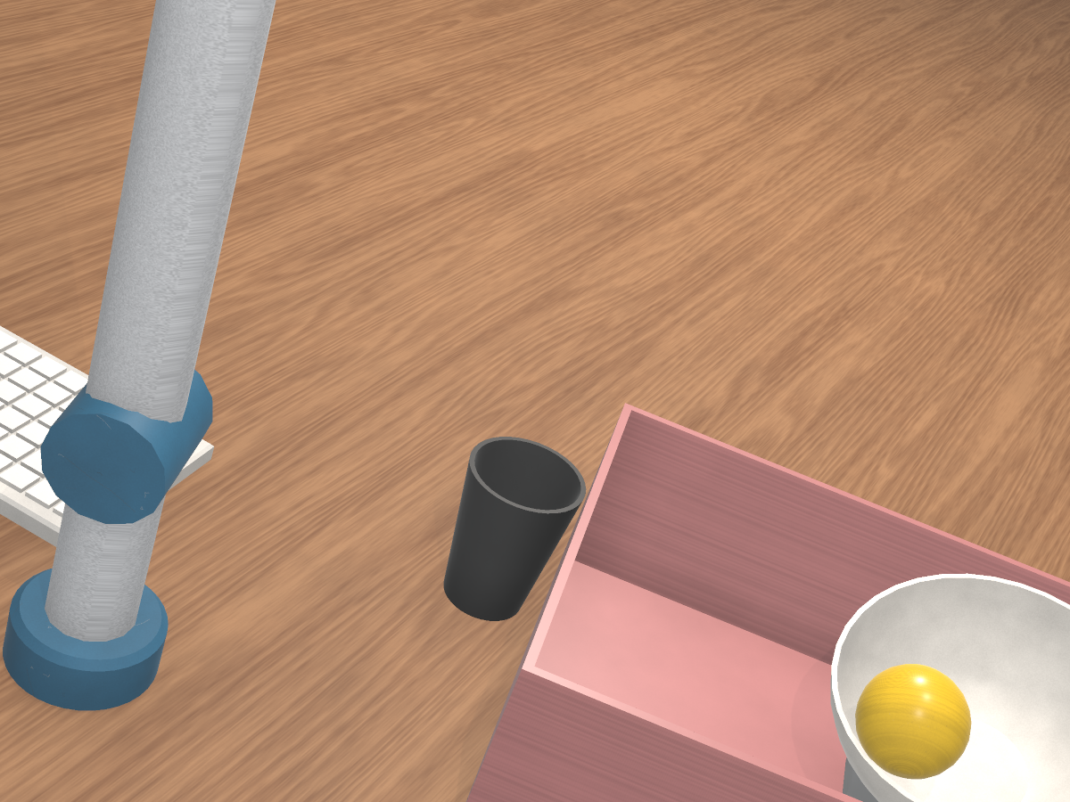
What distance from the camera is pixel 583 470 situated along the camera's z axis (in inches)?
43.92

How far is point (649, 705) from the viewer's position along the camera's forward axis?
93.2cm

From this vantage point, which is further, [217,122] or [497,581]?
[497,581]

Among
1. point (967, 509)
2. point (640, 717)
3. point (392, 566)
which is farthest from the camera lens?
point (967, 509)

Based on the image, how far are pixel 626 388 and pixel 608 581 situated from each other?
24.1 cm

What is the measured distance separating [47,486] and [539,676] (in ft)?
1.07

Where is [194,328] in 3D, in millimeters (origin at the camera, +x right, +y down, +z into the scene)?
(-149, -32, 712)

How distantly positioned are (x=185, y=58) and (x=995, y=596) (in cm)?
53.9

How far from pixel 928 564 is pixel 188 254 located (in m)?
0.50

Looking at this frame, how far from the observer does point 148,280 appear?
0.69m

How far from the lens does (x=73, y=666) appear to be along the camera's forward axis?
78.3cm

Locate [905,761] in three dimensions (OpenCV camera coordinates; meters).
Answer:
(0.181, 0.176, 0.795)

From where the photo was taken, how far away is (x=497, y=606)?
0.95 metres

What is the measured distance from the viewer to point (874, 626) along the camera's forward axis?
902mm

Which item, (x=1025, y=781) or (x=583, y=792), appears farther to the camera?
(x=1025, y=781)

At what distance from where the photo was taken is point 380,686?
882mm

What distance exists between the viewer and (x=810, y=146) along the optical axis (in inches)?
69.68
